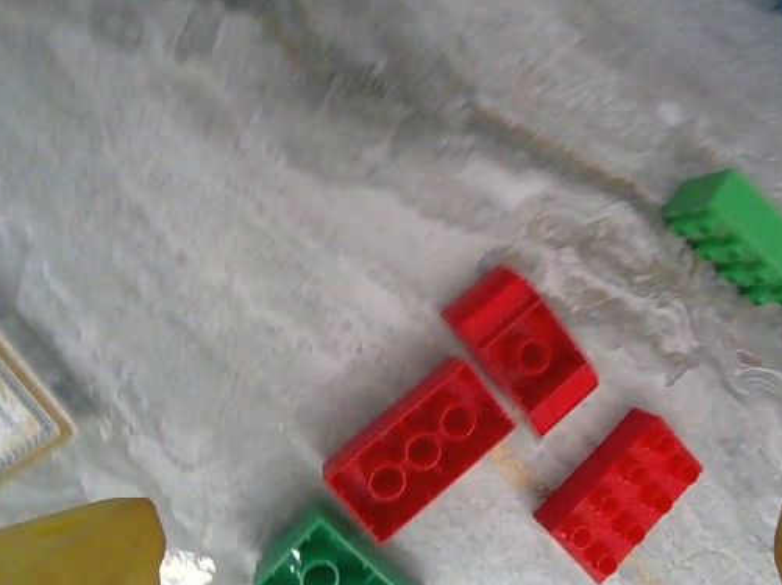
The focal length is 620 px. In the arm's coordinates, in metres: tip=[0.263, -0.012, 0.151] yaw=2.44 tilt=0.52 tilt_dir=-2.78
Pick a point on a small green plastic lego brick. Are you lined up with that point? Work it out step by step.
Small green plastic lego brick: pixel (322, 574)
Where the gripper would land: (366, 392)
Offset right in the picture ~ -0.017 m
Offset up in the picture ~ -0.060 m
Picture right, in the arm's axes = (cos(yaw), sin(yaw)) = (cos(2.44), sin(2.44)) = (-0.764, 0.645)
Picture up, in the arm's axes = (-sin(yaw), cos(yaw)) = (-0.645, -0.764)
Move = offset right * picture right + offset up * picture up = -0.017 * (-0.764, 0.645) + (-0.060) * (-0.645, -0.764) = (0.052, 0.035) m
Target = tip + move = (0.263, -0.012) + (0.052, 0.035) = (0.315, 0.023) m
Distance to move = sqrt(0.052**2 + 0.035**2) = 0.063 m
Lined up (within 0.02 m)? 0.063 >= 0.02, so no
